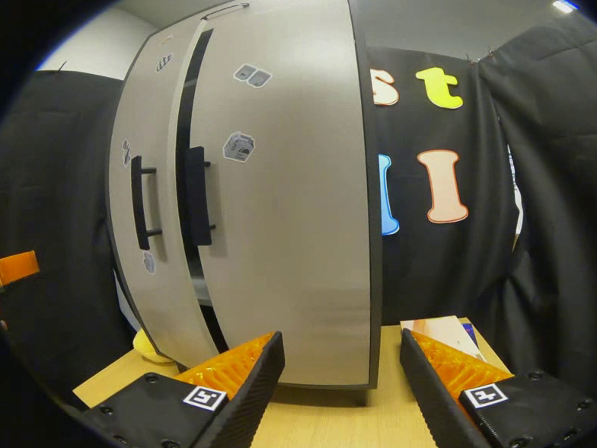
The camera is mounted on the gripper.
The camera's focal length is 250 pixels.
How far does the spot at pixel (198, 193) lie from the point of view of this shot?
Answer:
11.5 in
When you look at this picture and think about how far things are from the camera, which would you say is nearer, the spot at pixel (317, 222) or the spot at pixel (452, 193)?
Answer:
The spot at pixel (317, 222)
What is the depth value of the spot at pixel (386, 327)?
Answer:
30.2 in
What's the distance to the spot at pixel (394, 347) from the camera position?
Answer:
24.6 in
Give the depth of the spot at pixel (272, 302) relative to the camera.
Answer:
13.2 in
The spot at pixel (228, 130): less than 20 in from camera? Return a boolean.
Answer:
True
